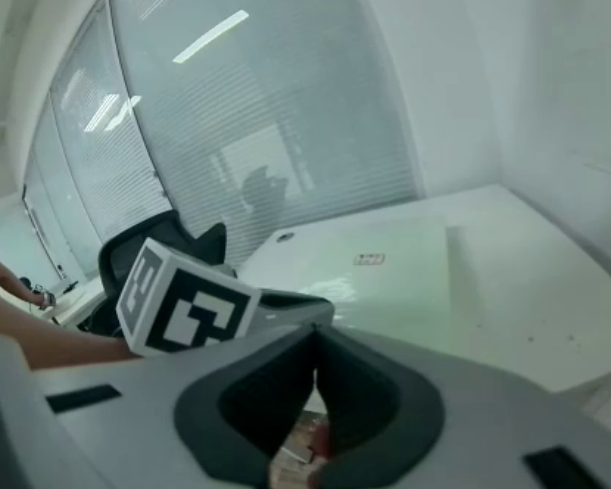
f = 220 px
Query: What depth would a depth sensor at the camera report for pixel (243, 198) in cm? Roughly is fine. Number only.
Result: 88
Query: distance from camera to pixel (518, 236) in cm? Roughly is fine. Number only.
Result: 32
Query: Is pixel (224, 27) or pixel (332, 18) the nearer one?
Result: pixel (332, 18)
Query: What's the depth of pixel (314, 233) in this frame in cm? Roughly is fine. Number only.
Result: 73
